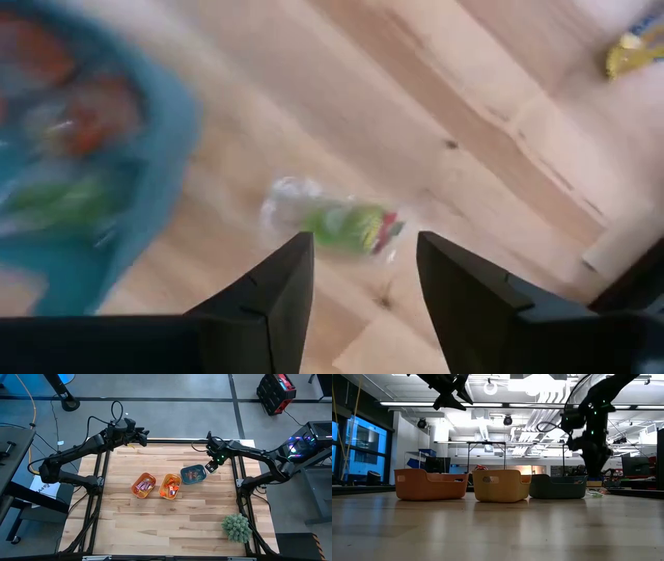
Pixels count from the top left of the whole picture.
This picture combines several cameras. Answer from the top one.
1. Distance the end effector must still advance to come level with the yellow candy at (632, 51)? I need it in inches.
about 2.8 in
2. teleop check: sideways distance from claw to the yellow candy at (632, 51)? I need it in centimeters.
12.6 cm right
